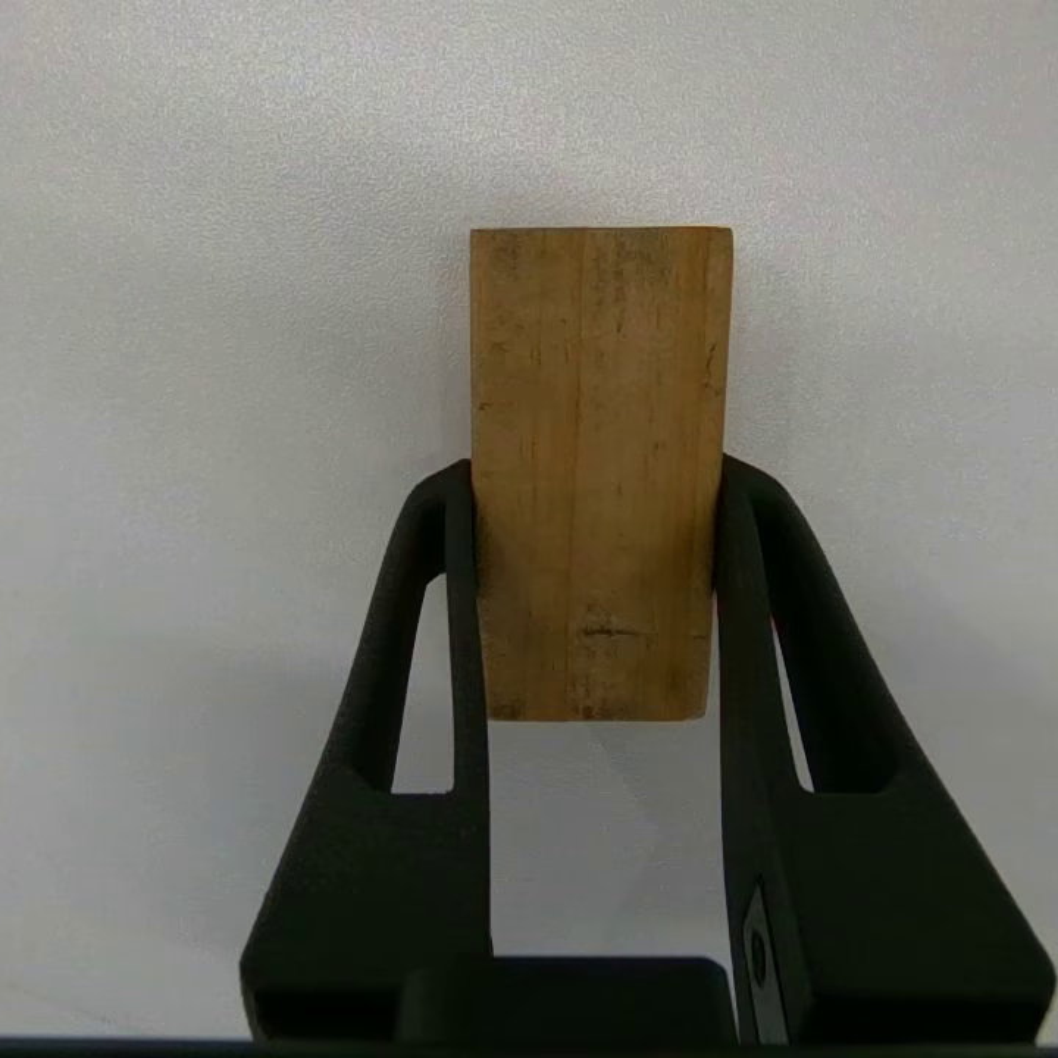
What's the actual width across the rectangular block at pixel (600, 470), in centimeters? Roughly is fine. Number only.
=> 3
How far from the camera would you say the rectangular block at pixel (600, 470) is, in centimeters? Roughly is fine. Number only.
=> 12
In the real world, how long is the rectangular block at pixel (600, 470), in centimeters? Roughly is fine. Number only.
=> 6
